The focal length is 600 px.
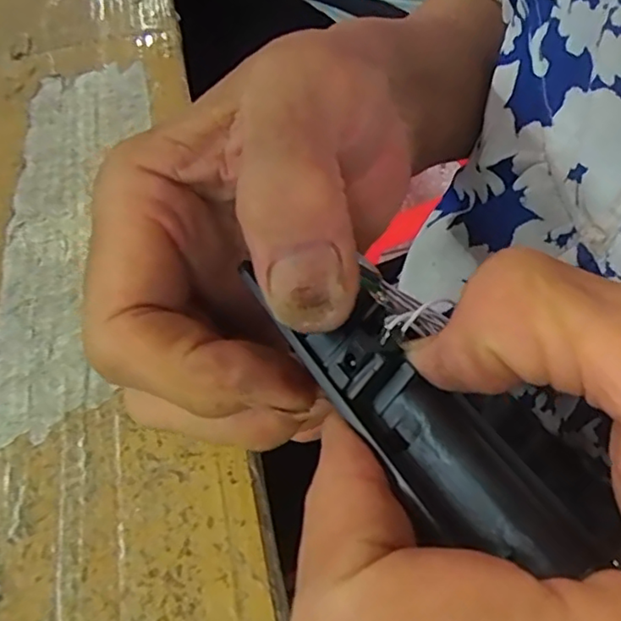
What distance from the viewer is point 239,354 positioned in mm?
127

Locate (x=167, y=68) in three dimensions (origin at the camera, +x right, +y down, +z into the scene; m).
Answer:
(-0.085, -0.148, 0.370)

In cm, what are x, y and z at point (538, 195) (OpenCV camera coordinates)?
(8.4, -4.2, 21.0)

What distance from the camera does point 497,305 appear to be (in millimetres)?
102

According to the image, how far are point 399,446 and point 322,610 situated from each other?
4.1 cm

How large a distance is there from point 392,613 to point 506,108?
0.204 meters

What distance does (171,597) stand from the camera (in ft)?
0.639

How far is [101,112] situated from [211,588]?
26.5cm

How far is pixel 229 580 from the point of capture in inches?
7.68

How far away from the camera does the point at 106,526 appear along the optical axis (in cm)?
21.1

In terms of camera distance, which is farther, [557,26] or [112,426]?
[112,426]

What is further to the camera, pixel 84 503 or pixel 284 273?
pixel 84 503

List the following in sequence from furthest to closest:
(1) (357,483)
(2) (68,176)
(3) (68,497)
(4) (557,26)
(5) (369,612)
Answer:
(2) (68,176)
(3) (68,497)
(4) (557,26)
(1) (357,483)
(5) (369,612)

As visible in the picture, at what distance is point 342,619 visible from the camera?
7.9 cm

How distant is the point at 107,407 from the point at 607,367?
19.1 centimetres

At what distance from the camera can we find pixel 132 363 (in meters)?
0.133

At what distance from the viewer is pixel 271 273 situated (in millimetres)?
124

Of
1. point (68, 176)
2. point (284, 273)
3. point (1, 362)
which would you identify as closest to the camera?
point (284, 273)

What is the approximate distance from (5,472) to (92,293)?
0.120 metres

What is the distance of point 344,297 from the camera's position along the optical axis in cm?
12.1

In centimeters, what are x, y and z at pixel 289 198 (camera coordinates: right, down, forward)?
(-0.4, -2.2, 11.8)

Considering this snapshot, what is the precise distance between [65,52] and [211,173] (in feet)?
0.988

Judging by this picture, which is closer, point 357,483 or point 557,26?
point 357,483
